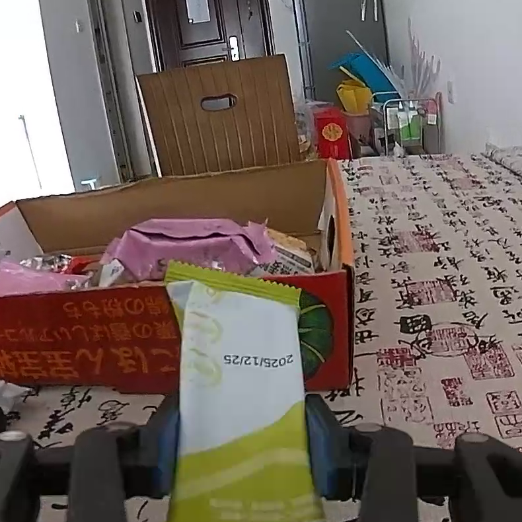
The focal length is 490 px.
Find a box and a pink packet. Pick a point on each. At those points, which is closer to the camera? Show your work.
Box: at (215, 117), depth ≈ 119.0 cm
Pink packet: at (215, 243), depth ≈ 24.6 cm
Compare the depths: 24.6 < 119.0
Closer to the camera: pink packet
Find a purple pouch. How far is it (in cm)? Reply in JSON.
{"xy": [12, 279], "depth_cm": 31.0}
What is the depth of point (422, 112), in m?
1.845
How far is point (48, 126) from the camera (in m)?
2.597
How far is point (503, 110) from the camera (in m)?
1.229
